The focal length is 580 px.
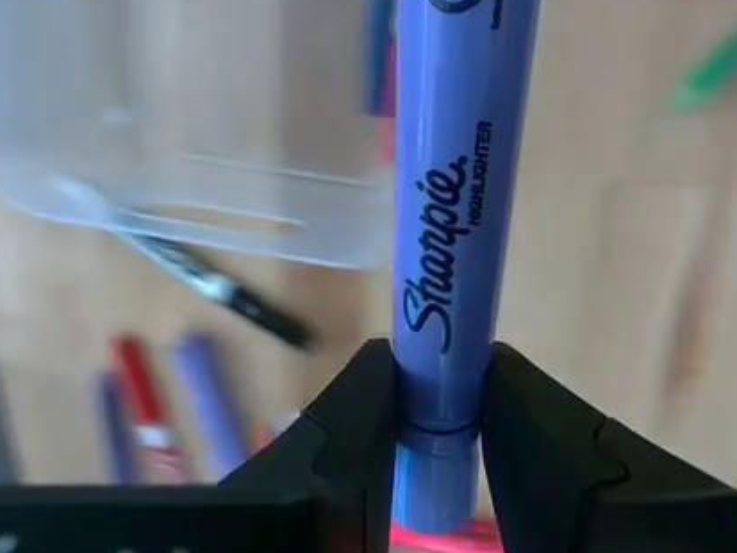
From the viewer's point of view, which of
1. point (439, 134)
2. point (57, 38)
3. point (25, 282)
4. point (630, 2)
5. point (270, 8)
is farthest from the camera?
point (25, 282)

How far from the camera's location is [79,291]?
28.8cm

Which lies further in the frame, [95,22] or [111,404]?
[111,404]

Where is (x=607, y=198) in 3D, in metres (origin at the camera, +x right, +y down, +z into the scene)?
(0.097, -0.032, 0.230)

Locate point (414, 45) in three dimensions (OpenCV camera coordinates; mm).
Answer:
(6, -28, 69)

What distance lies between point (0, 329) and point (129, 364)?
7.5cm

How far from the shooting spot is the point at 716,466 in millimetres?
256

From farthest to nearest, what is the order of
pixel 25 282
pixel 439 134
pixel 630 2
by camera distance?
pixel 25 282 > pixel 630 2 > pixel 439 134

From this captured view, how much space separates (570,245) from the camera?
23.9 centimetres

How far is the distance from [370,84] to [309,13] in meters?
0.037

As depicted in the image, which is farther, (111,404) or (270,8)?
(111,404)

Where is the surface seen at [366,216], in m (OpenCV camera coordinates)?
(-0.001, -0.026, 0.251)

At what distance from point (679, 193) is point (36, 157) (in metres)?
0.281

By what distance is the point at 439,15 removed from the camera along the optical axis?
6.6cm

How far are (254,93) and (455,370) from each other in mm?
192

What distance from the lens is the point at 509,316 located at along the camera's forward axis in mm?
253

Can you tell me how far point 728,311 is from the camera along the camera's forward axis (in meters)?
0.235

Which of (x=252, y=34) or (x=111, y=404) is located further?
(x=111, y=404)

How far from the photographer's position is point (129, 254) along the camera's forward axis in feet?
0.908

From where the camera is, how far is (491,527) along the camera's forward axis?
28.8cm

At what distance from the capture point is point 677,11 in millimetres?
206

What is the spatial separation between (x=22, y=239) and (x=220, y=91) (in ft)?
0.418

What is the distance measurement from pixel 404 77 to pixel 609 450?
51 mm
